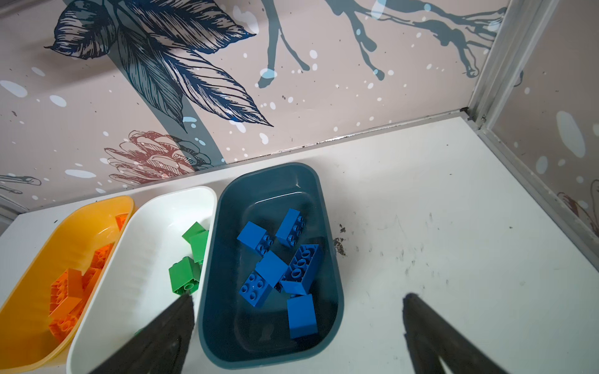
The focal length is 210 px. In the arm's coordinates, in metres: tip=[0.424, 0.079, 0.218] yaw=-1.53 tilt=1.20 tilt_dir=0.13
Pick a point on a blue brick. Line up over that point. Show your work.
Blue brick: at (300, 304)
Where the gripper would land: (332, 343)
Gap right in the image ≈ -0.036 m
Gap up in the image ≈ 0.040 m
Image right, in the arm's axes = (cos(yaw), sin(yaw)) = (cos(-1.53), sin(-1.53)) = (0.041, -0.999)
Image up, in the arm's axes = (-sin(yaw), cos(yaw)) = (0.999, 0.041)
Move = gap right × image right + gap up × image up = -0.036 × (0.041, -0.999) + 0.040 × (0.999, 0.041) = (0.038, 0.038) m
Target = tip + move = (0.424, 0.079) + (0.038, 0.038) = (0.462, 0.117) m
Length of the move = √(0.038² + 0.038²) = 0.054 m
Lined up before moving (within 0.02 m)? 0.054 ≥ 0.02, so no
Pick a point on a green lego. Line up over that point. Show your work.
Green lego: at (184, 271)
Where the gripper would land: (332, 343)
Gap right in the image ≈ -0.210 m
Gap up in the image ≈ 0.091 m
Image right, in the arm's axes = (cos(yaw), sin(yaw)) = (cos(-1.53), sin(-1.53)) = (0.041, -0.999)
Image up, in the arm's axes = (-sin(yaw), cos(yaw)) = (0.999, 0.041)
Move = gap right × image right + gap up × image up = -0.210 × (0.041, -0.999) + 0.091 × (0.999, 0.041) = (0.082, 0.214) m
Target = tip + move = (0.424, 0.079) + (0.082, 0.214) = (0.506, 0.293) m
Length of the move = √(0.082² + 0.214²) = 0.229 m
Lined up before moving (within 0.02 m)? 0.229 ≥ 0.02, so no
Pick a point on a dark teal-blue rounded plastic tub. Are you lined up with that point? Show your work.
Dark teal-blue rounded plastic tub: at (244, 333)
Where the gripper would land: (332, 343)
Gap right in the image ≈ -0.118 m
Gap up in the image ≈ 0.021 m
Image right, in the arm's axes = (cos(yaw), sin(yaw)) = (cos(-1.53), sin(-1.53)) = (0.041, -0.999)
Image up, in the arm's axes = (-sin(yaw), cos(yaw)) = (0.999, 0.041)
Move = gap right × image right + gap up × image up = -0.118 × (0.041, -0.999) + 0.021 × (0.999, 0.041) = (0.016, 0.119) m
Target = tip + move = (0.424, 0.079) + (0.016, 0.119) = (0.440, 0.198) m
Length of the move = √(0.016² + 0.119²) = 0.120 m
Lined up (within 0.02 m)? 0.120 ≥ 0.02, so no
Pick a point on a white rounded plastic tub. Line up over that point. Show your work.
White rounded plastic tub: at (134, 292)
Where the gripper would land: (332, 343)
Gap right in the image ≈ -0.305 m
Gap up in the image ≈ 0.076 m
Image right, in the arm's axes = (cos(yaw), sin(yaw)) = (cos(-1.53), sin(-1.53)) = (0.041, -0.999)
Image up, in the arm's axes = (-sin(yaw), cos(yaw)) = (0.999, 0.041)
Move = gap right × image right + gap up × image up = -0.305 × (0.041, -0.999) + 0.076 × (0.999, 0.041) = (0.063, 0.308) m
Target = tip + move = (0.424, 0.079) + (0.063, 0.308) = (0.487, 0.387) m
Length of the move = √(0.063² + 0.308²) = 0.314 m
Lined up before moving (within 0.02 m)? 0.314 ≥ 0.02, so no
